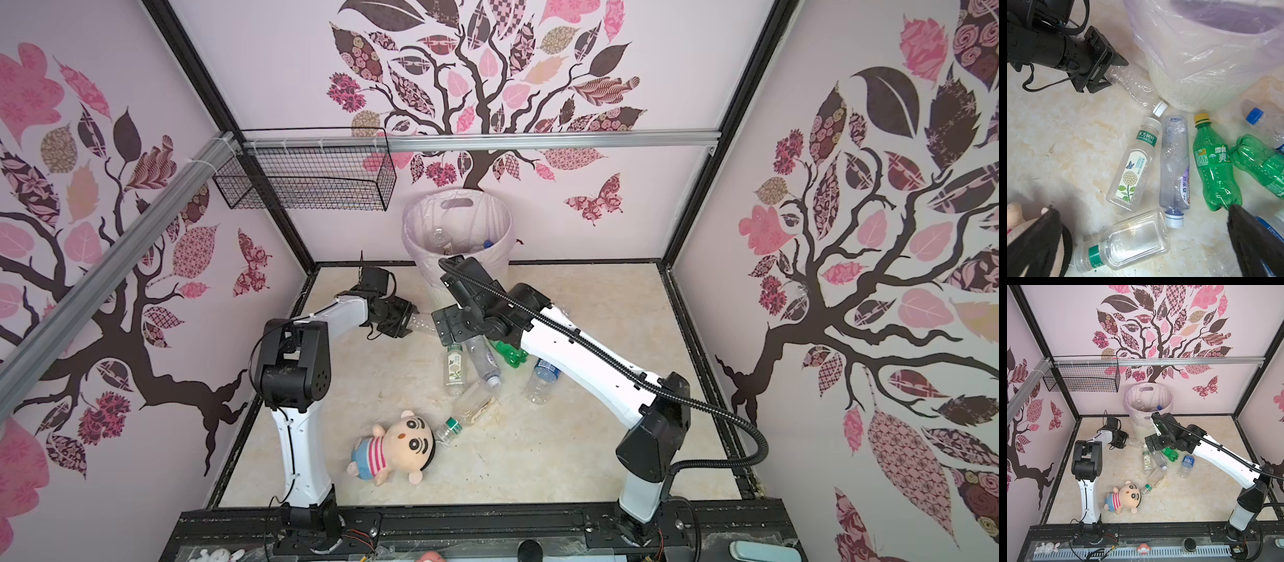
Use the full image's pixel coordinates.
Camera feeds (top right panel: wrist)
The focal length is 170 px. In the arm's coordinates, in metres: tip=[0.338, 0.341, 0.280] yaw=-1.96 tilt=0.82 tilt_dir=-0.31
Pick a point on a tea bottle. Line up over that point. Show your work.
Tea bottle: pixel (1133, 167)
Where the gripper would land: (1153, 193)
Error right in the picture: about -0.032 m
Error up in the picture: about 0.040 m
Picture right, in the arm's axes = (cos(yaw), sin(yaw)) = (cos(-1.96), sin(-1.96)) = (-0.379, -0.925)
Picture up, in the arm's axes = (-sin(yaw), cos(yaw)) = (0.925, -0.379)
Move = error right * picture right + error up * picture up = -0.032 * (-0.379, -0.925) + 0.040 * (0.925, -0.379) = (0.049, 0.014) m
Target = tip + move = (0.338, 0.341) + (0.049, 0.014) = (0.387, 0.355) m
Distance to move = sqrt(0.049^2 + 0.014^2) = 0.051 m
Already lined up (within 0.02 m)? 0.051 >= 0.02, so no
